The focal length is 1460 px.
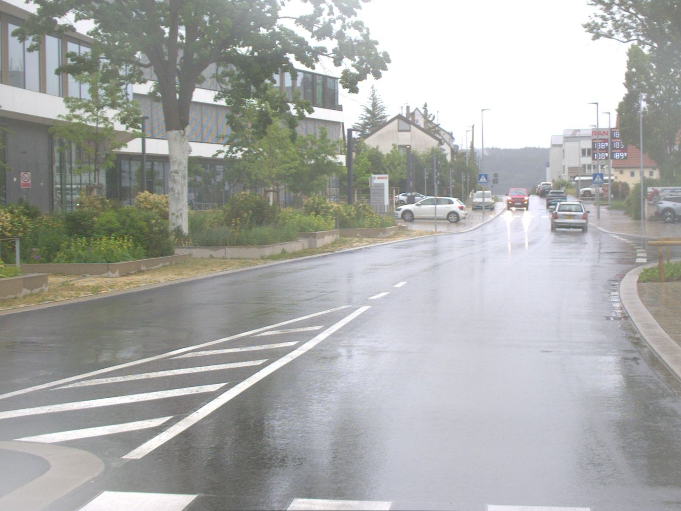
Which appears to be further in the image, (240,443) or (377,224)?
(377,224)

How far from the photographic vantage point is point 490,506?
7.31 metres

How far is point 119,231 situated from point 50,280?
8.45 meters

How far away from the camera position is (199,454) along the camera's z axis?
8.60 metres

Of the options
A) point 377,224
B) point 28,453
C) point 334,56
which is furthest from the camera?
point 377,224

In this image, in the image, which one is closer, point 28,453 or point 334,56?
point 28,453

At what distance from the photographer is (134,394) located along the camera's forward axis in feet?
36.0

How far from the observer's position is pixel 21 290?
21230 millimetres

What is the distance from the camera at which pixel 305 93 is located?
42639 millimetres

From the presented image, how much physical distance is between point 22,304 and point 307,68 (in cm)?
2153

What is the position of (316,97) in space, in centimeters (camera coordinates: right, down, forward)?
(-69, -458, 4265)

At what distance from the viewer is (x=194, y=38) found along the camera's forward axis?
38820 mm

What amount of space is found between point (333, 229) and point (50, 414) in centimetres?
3657

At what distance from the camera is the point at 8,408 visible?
10.1 metres

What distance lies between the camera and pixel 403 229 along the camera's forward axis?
56315 millimetres

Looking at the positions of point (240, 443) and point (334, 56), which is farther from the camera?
point (334, 56)

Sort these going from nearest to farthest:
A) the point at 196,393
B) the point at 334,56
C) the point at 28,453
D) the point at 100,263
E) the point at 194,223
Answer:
the point at 28,453 < the point at 196,393 < the point at 100,263 < the point at 194,223 < the point at 334,56

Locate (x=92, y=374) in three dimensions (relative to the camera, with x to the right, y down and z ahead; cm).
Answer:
(-206, 98, 1208)

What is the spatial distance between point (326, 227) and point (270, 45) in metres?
7.14

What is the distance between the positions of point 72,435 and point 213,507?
2.14m

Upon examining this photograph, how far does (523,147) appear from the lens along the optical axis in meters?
12.0

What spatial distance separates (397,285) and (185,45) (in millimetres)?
16469

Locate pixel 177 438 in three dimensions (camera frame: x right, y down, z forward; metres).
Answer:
(-1.02, 1.14, 9.10)
